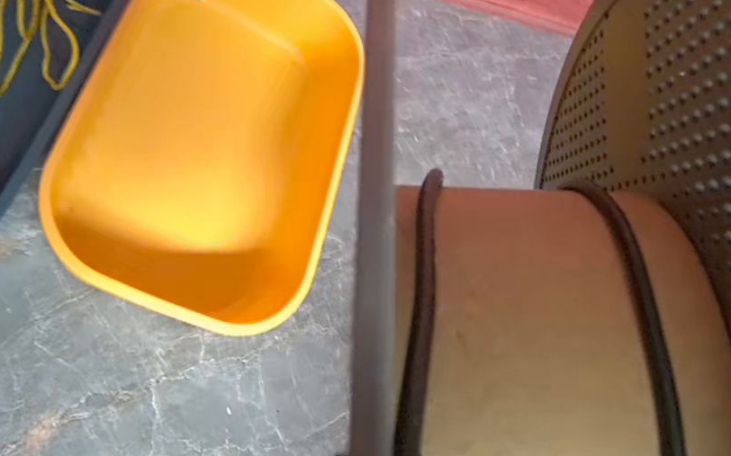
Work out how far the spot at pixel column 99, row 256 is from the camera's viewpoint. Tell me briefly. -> The spot at pixel column 99, row 256 lies at roughly 0.384 meters from the camera.
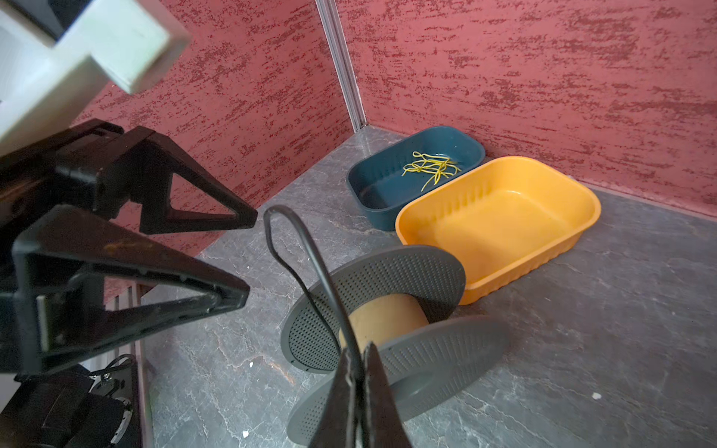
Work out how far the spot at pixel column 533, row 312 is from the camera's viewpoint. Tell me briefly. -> The spot at pixel column 533, row 312 lies at roughly 0.317 meters from the camera.
